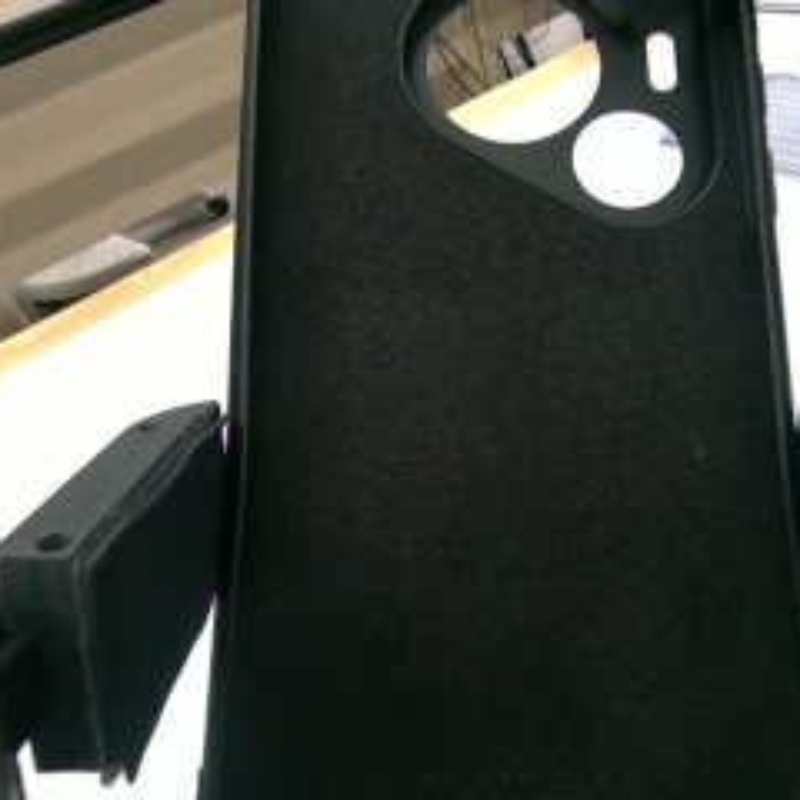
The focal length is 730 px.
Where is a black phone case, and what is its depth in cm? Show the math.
Location: (521, 625)
Edge pixels: (235, 400), (788, 400)
Span in the image = 788 − 235 = 553 px
Physical span ≈ 7.2 cm
Distance = focal length × physical span / span in the image = 730 × 7.2 / 553 = 9.5 cm
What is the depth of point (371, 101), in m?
0.101
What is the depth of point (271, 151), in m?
0.100
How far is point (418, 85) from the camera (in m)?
0.103
